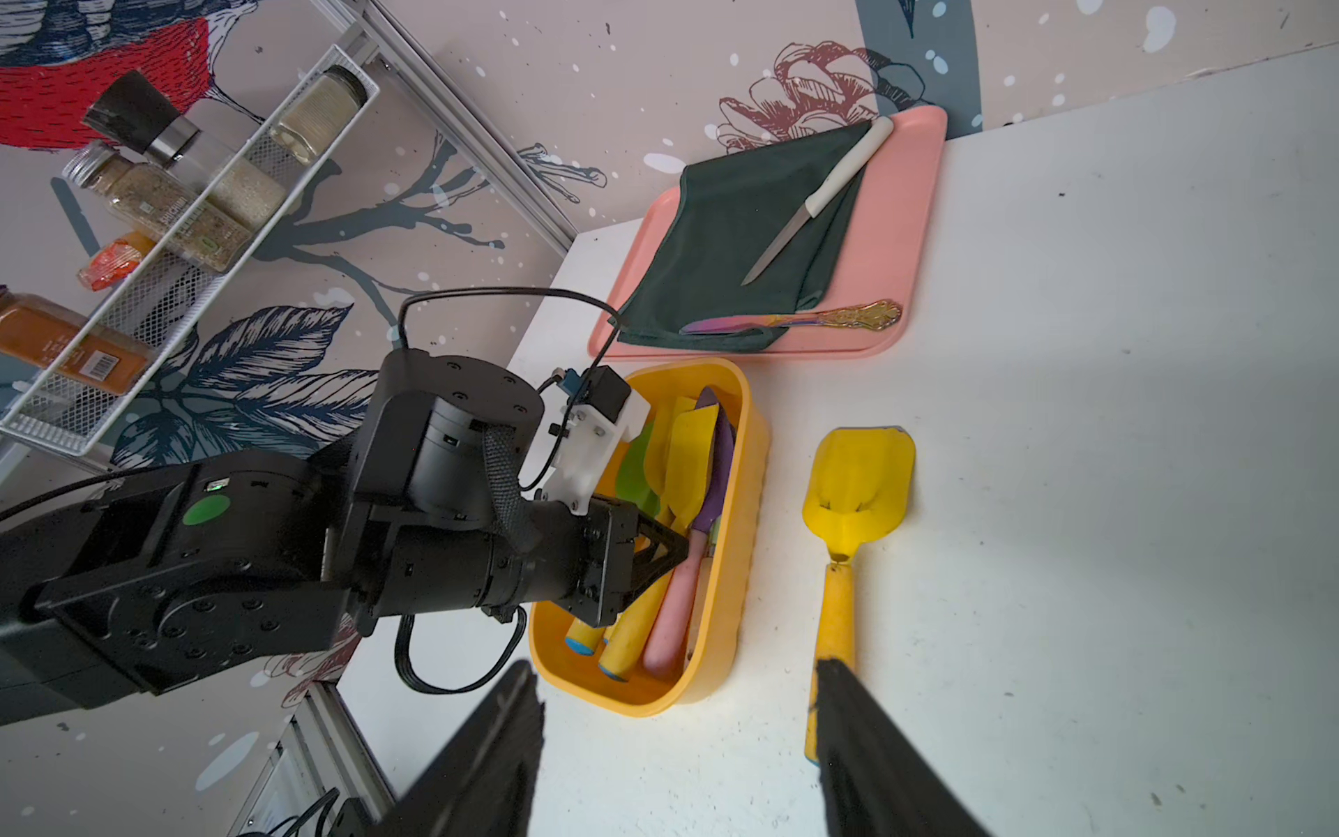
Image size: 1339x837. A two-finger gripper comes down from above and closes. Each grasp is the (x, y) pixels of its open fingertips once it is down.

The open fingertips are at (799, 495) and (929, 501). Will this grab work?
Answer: Yes

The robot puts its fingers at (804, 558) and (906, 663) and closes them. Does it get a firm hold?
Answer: Yes

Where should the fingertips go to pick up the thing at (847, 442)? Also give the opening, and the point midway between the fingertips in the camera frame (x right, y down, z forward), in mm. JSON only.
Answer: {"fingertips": [[796, 523], [926, 538]], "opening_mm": 84, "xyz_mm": [125, 72, 315]}

